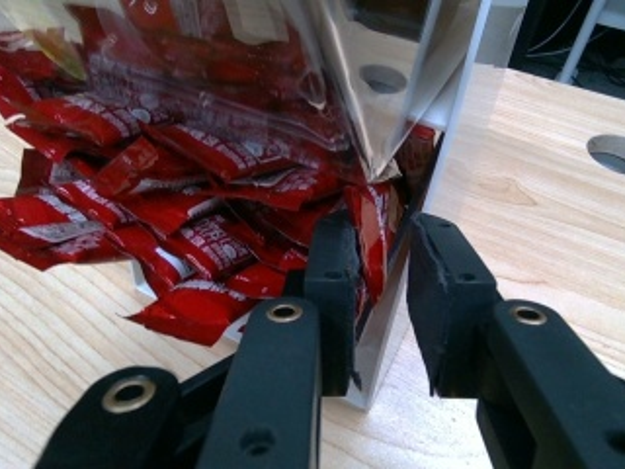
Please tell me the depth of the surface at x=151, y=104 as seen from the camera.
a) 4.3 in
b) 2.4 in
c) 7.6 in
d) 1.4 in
a) 4.3 in

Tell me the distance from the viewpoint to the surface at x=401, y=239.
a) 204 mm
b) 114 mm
b) 114 mm

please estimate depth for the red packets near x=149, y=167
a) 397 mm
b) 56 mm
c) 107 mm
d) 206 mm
c) 107 mm

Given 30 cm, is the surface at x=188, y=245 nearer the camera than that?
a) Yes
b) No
a) Yes

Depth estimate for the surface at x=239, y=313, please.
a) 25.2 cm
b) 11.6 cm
b) 11.6 cm

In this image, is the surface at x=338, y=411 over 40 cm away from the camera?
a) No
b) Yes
a) No

